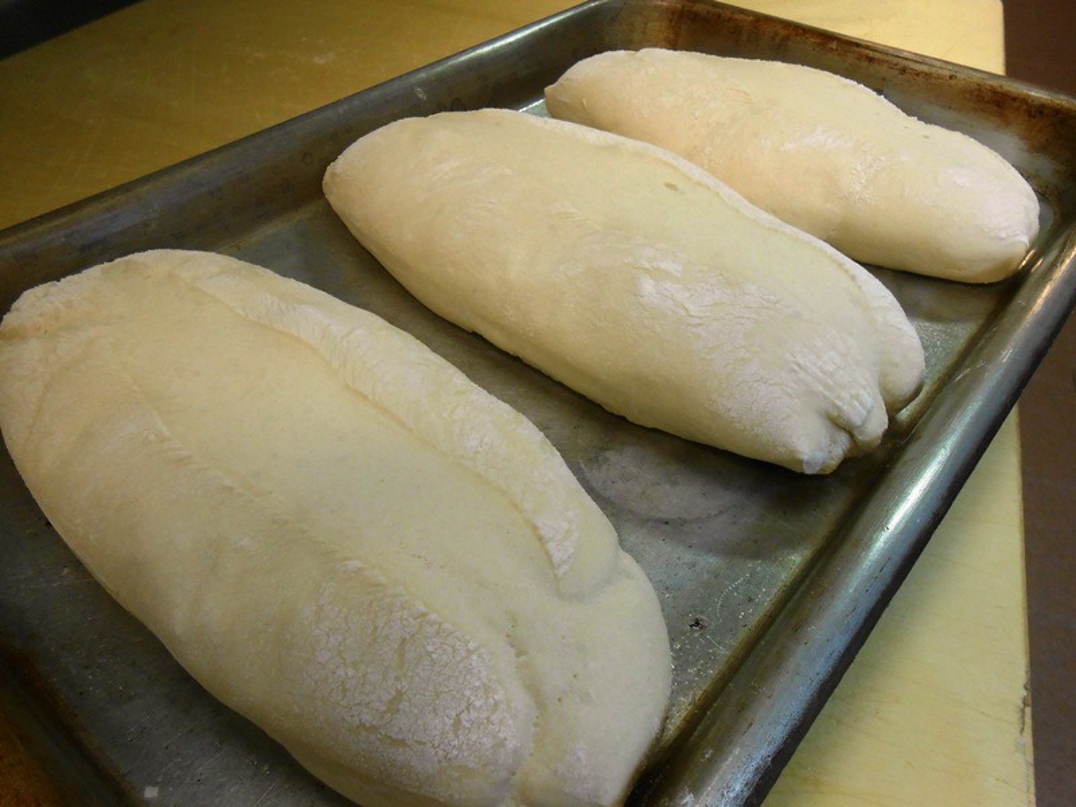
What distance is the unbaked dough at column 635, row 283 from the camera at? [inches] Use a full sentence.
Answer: The camera sees the unbaked dough at column 635, row 283 at a depth of 15.2 inches.
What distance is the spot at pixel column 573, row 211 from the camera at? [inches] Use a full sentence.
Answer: The camera sees the spot at pixel column 573, row 211 at a depth of 16.1 inches.
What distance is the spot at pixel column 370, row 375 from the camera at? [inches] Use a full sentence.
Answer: The camera sees the spot at pixel column 370, row 375 at a depth of 14.0 inches.
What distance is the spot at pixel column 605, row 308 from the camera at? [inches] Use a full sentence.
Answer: The camera sees the spot at pixel column 605, row 308 at a depth of 15.3 inches.
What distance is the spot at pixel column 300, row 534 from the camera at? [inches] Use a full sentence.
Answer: The camera sees the spot at pixel column 300, row 534 at a depth of 12.5 inches.
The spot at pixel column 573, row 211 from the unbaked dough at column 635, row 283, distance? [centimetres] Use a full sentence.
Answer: From the spot at pixel column 573, row 211 to the unbaked dough at column 635, row 283 it is 4.4 centimetres.
